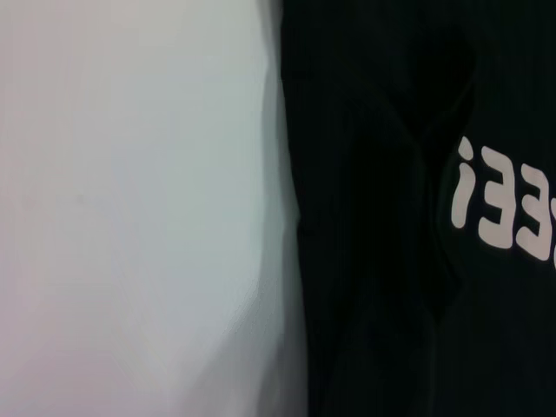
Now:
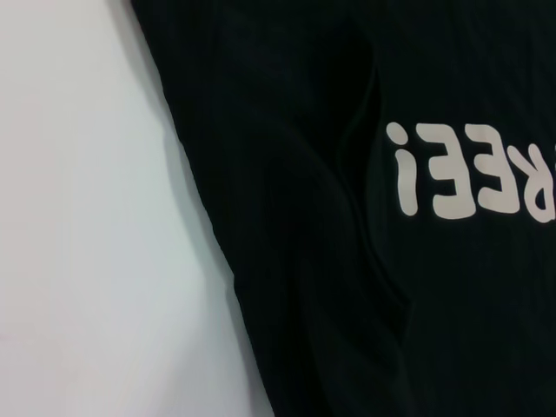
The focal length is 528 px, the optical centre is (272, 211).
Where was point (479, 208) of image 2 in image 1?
[514, 245]
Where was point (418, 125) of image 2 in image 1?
[484, 148]
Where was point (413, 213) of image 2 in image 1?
[460, 226]
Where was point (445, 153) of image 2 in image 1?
[501, 182]
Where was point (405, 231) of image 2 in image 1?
[449, 240]
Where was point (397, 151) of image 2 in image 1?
[462, 164]
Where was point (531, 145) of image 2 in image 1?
out of view
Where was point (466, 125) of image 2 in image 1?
[523, 165]
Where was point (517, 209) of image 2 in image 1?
[546, 258]
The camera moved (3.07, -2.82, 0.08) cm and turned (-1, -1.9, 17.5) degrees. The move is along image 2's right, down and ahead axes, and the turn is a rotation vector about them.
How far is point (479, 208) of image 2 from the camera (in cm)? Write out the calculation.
In image 1: (514, 245)
Lens distortion: small
With the camera's turn undone = (514, 245) rotated by (1, 1.9, -17.5) degrees = (533, 158)
Parallax in x = 533 - 479 = 54 px
Pixels from centre = 533 - 272 = 261 px
Depth = (focal length * move right - pixels from centre * move ahead) / parallax = (528 * 3.07 - 261 * 0.08) / 54 = (1620.96 - 20.88) / 54 = 1600.08 / 54 = 29.6 cm
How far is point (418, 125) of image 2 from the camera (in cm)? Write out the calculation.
In image 1: (484, 148)
Lens distortion: small
With the camera's turn undone = (484, 148) rotated by (1, 1.9, -17.5) degrees = (474, 73)
Parallax in x = 474 - 418 = 56 px
Pixels from centre = 474 - 272 = 202 px
Depth = (focal length * move right - pixels from centre * move ahead) / parallax = (528 * 3.07 - 202 * 0.08) / 56 = (1620.96 - 16.16) / 56 = 1604.8 / 56 = 28.7 cm
